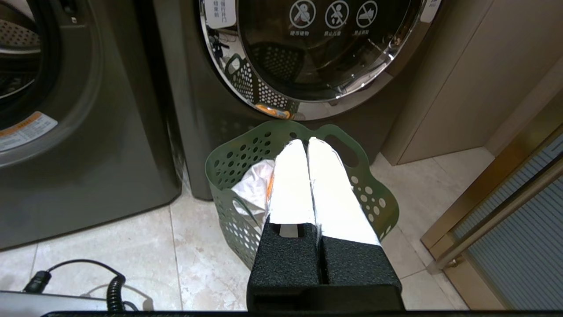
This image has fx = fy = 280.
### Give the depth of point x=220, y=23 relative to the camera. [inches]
19.5 inches.

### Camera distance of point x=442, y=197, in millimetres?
1015 millimetres.

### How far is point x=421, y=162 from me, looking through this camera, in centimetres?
111.7 centimetres.

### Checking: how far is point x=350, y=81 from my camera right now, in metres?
0.709 metres.

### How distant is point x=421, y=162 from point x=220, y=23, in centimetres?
94.1 centimetres.

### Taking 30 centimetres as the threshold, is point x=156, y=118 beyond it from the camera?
Yes.

